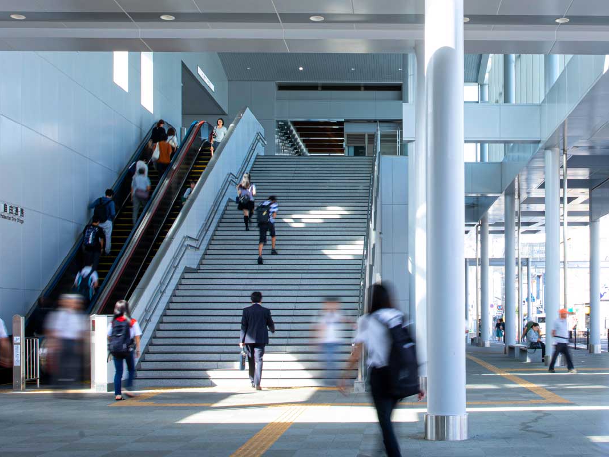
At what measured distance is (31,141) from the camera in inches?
627

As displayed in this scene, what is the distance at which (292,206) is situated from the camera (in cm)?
1992

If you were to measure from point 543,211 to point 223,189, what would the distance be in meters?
16.2

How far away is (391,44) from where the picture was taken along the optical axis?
36.7 ft

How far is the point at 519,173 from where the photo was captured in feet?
71.4

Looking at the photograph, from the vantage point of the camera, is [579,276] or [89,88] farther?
[579,276]

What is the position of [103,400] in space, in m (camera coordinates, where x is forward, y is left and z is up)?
(11.03, 2.78, -2.37)

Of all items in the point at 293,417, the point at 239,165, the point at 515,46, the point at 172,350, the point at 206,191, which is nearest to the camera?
the point at 293,417

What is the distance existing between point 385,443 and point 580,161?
56.4 feet

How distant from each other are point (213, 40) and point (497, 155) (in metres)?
17.6

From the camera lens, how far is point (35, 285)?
16332 mm

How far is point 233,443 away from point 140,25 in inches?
242

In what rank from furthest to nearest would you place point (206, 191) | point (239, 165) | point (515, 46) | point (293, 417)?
point (239, 165)
point (206, 191)
point (515, 46)
point (293, 417)

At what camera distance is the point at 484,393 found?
38.2 feet

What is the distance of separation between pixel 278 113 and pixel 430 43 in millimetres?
31225

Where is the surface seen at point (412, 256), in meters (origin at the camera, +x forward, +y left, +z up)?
(21.31, -2.84, -0.73)

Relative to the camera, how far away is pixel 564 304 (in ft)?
58.6

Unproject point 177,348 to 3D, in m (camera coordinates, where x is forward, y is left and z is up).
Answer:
(13.55, 2.14, -2.03)

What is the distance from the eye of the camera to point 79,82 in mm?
18544

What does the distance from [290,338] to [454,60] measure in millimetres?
7312

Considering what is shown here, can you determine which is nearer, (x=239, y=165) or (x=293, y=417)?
(x=293, y=417)

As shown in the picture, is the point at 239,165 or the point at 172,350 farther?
the point at 239,165

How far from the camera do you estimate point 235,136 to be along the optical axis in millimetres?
22001
